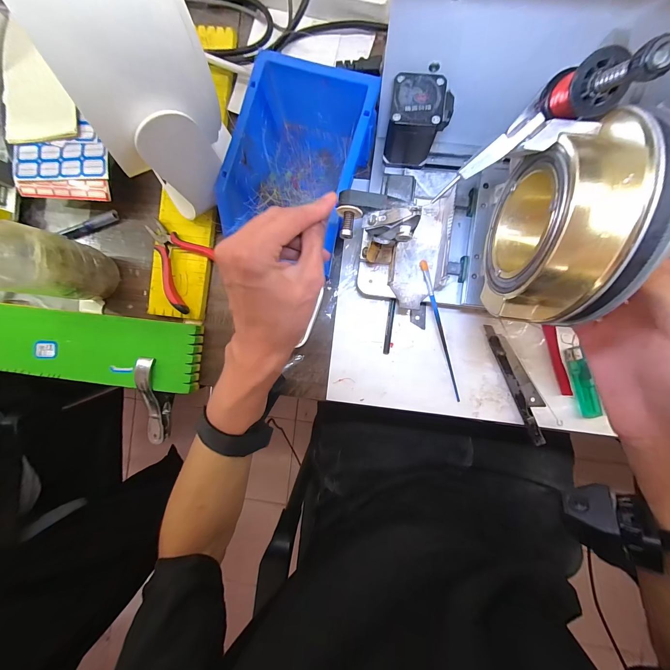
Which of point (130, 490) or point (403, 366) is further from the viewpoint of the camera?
point (130, 490)

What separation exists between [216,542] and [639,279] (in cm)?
38.6

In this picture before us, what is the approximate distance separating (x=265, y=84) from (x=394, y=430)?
0.455 metres

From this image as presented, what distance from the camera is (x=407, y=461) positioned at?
17.06 inches

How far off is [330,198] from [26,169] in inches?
14.50

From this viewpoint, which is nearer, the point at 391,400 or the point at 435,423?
the point at 391,400

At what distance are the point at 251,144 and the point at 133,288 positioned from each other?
227 mm

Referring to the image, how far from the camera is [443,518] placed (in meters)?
0.396

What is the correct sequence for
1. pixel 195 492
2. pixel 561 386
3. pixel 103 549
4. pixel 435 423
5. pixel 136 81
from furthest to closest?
pixel 103 549, pixel 435 423, pixel 561 386, pixel 195 492, pixel 136 81

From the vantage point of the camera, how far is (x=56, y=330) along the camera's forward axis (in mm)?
340

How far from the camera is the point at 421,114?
0.228 metres

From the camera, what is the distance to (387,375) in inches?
13.27

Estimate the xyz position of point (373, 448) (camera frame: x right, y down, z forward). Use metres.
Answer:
(0.059, 0.176, 0.447)

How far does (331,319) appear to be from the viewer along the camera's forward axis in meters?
0.339

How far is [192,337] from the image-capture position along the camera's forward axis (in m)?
0.331

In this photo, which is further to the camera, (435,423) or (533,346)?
(435,423)

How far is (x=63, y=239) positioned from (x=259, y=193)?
204mm

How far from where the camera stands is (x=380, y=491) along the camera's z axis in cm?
42.6

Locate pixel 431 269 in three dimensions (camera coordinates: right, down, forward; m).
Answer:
(0.104, -0.070, 0.308)

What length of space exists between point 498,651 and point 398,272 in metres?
0.364

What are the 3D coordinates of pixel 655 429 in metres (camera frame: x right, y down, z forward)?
(0.197, 0.058, 0.176)

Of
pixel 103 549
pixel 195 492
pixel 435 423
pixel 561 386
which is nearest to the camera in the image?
pixel 195 492

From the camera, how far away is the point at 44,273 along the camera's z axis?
0.890 feet
